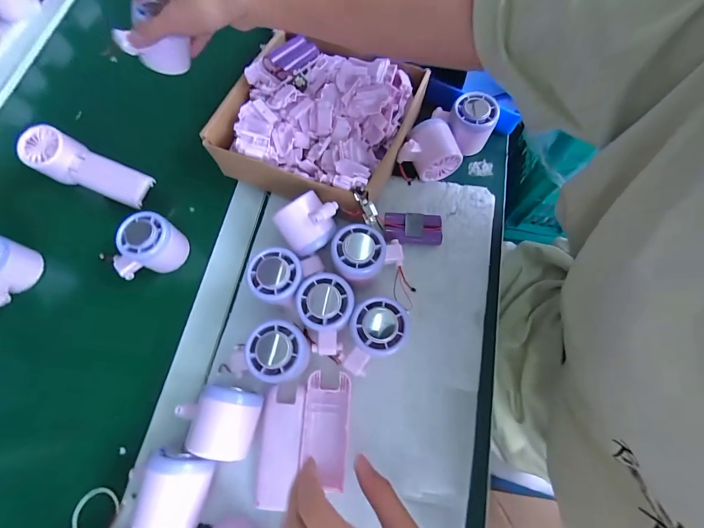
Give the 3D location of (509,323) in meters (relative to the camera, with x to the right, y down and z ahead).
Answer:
(0.215, 0.081, 0.450)

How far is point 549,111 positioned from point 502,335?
0.291 metres

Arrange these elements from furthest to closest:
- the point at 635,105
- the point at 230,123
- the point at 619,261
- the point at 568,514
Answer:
the point at 230,123
the point at 568,514
the point at 619,261
the point at 635,105

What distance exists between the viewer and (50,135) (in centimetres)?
40.5

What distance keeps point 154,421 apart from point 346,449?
196 mm

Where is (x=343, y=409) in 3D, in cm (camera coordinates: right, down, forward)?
(-0.9, 14.5, 33.0)

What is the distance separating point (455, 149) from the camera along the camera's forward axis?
1.236 ft

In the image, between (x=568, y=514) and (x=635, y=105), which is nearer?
(x=635, y=105)

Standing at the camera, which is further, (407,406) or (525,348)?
(525,348)

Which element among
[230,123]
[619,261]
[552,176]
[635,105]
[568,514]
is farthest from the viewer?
[552,176]

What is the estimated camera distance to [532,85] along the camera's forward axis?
0.259 metres

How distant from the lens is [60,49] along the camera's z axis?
0.592 m

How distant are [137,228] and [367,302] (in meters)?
0.264

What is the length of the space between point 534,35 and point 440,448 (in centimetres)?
35.4

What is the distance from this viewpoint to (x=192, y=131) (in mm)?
714

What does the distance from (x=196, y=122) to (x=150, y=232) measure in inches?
17.61

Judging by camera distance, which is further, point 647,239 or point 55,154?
point 55,154

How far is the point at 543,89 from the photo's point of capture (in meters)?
0.257

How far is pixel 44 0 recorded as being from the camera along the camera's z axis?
0.579 meters

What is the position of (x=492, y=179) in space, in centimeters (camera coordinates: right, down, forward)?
(17.9, -10.8, 42.2)

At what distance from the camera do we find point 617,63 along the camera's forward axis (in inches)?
8.04

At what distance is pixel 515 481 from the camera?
1.817ft

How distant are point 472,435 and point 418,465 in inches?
2.33
